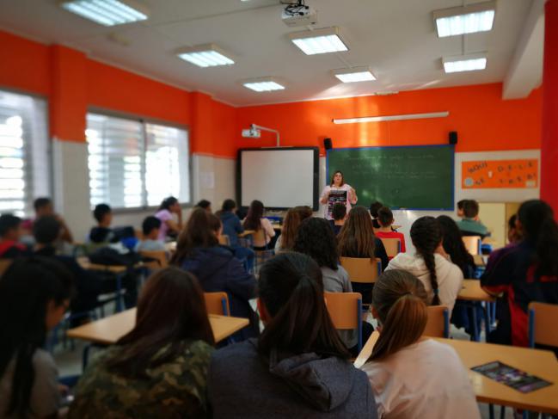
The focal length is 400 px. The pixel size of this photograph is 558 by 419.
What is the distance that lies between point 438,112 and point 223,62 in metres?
2.85

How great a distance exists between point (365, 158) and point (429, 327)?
1.51 metres

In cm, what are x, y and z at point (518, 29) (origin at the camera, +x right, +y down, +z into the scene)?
(275, -206, 463)

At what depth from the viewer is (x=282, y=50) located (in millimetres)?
5145

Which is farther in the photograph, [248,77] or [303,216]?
[248,77]

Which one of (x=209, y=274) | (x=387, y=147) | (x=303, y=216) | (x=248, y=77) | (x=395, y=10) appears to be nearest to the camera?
(x=209, y=274)

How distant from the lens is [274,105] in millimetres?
4770

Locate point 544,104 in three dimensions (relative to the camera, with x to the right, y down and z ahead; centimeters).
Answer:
(212, -84, 322)

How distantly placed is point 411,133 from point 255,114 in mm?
3270

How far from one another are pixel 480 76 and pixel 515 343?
15.1ft

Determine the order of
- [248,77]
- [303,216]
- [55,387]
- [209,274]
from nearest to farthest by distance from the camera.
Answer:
1. [55,387]
2. [209,274]
3. [303,216]
4. [248,77]

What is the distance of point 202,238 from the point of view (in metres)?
1.24

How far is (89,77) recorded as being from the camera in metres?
0.63

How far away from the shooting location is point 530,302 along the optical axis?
219cm

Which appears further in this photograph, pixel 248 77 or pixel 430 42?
pixel 248 77

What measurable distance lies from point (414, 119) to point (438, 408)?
1.87 metres

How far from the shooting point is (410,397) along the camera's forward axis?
4.21 feet

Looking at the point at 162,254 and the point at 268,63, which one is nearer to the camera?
the point at 162,254

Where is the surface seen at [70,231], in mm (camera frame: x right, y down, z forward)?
(-286, 31, 557)

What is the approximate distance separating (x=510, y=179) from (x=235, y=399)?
20.8 ft

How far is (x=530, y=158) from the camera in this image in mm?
6164

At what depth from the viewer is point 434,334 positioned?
2.17m

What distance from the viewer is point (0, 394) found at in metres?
0.48
